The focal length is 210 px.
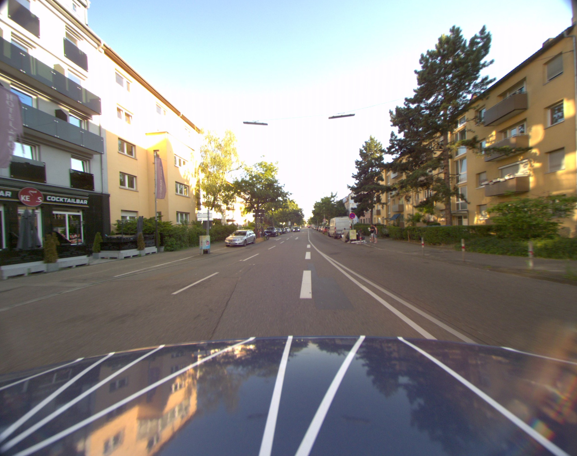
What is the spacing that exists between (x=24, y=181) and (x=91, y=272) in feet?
23.8

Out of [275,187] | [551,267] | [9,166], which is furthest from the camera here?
[275,187]

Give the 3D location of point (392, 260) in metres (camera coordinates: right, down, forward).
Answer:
(5.04, 1.56, 10.24)

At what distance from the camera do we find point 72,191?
1377cm

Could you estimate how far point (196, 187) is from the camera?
81.6ft

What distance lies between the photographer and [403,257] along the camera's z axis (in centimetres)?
1093

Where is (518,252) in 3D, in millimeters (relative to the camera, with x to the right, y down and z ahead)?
(9912, 1079, 9057)

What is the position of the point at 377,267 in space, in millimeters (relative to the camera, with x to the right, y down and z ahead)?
(3593, 1574, 8527)

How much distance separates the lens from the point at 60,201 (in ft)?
42.7

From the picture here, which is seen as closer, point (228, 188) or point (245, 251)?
point (245, 251)

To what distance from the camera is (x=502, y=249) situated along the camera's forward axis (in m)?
9.74

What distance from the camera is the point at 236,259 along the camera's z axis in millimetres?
12013

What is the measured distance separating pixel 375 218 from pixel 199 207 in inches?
1444

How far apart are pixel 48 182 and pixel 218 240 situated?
575 inches

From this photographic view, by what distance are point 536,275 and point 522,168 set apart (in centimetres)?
1379

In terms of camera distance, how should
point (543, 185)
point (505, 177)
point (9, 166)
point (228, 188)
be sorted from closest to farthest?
1. point (9, 166)
2. point (543, 185)
3. point (505, 177)
4. point (228, 188)

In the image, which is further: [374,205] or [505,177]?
[374,205]

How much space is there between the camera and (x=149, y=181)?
66.5 feet

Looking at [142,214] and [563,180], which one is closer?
[563,180]

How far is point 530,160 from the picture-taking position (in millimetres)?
13982

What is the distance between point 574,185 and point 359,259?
13.0m

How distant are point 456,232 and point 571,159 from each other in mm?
7270

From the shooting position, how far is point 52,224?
12707 millimetres
